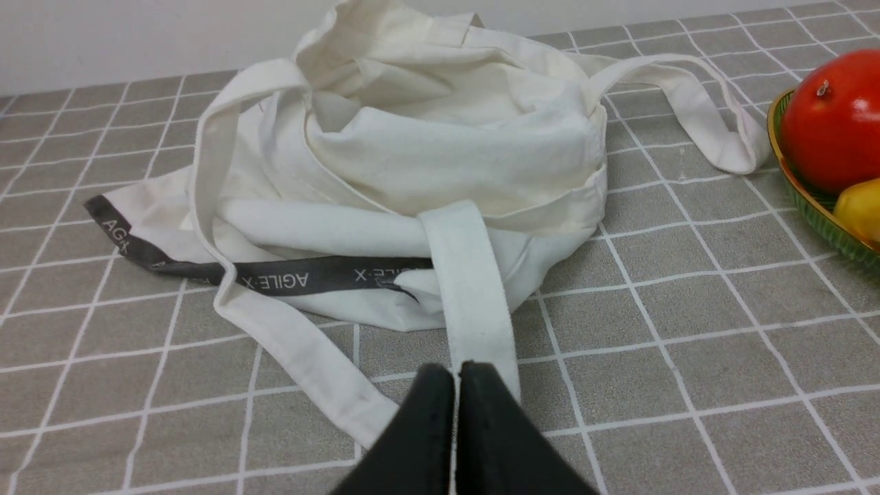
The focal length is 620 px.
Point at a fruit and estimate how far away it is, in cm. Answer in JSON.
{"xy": [829, 126], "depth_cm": 31.4}
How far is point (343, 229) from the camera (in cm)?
28.0
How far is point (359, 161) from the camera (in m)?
0.297
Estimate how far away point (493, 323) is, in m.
0.226
